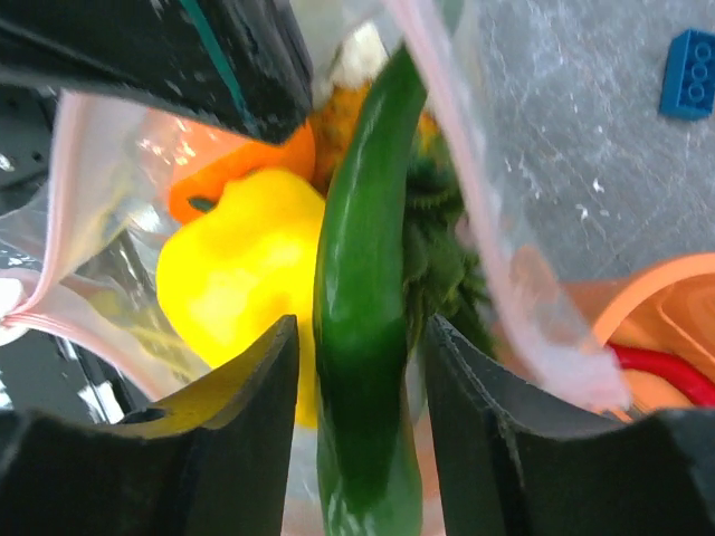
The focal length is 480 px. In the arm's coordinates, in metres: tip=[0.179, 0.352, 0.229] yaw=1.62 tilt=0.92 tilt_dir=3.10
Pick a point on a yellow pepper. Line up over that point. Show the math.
Yellow pepper: pixel (236, 267)
Going straight down, the gripper lands at: (362, 323)
Gap right in the image: about -0.039 m
Gap up in the image: about 0.018 m
Image right, in the arm's axes = (cos(yaw), sin(yaw)) = (cos(1.62), sin(1.62)) = (-0.049, 0.999)
Image up, in the arm's axes = (-sin(yaw), cos(yaw)) = (-0.999, -0.049)
Move = gap right * image right + gap up * image up = -0.039 * (-0.049, 0.999) + 0.018 * (-0.999, -0.049) = (-0.016, -0.040) m
Goal = tip + move = (0.179, 0.352) + (-0.016, -0.040) = (0.163, 0.312) m
Length of the move = sqrt((-0.016)^2 + (-0.040)^2) = 0.043 m
Lined up to begin with (within 0.02 m)? 0.043 >= 0.02, so no
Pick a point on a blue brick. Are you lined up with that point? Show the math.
Blue brick: pixel (694, 61)
Going straight down, the gripper lands at: (362, 323)
Gap right in the image: about 0.284 m
Gap up in the image: about 0.186 m
Image right, in the arm's axes = (cos(yaw), sin(yaw)) = (cos(1.62), sin(1.62)) = (-0.049, 0.999)
Image up, in the arm's axes = (-sin(yaw), cos(yaw)) = (-0.999, -0.049)
Move = gap right * image right + gap up * image up = 0.284 * (-0.049, 0.999) + 0.186 * (-0.999, -0.049) = (-0.200, 0.275) m
Goal = tip + move = (0.179, 0.352) + (-0.200, 0.275) = (-0.021, 0.627) m
Length of the move = sqrt((-0.200)^2 + 0.275^2) = 0.340 m
Lined up (within 0.02 m)? 0.340 >= 0.02, so no
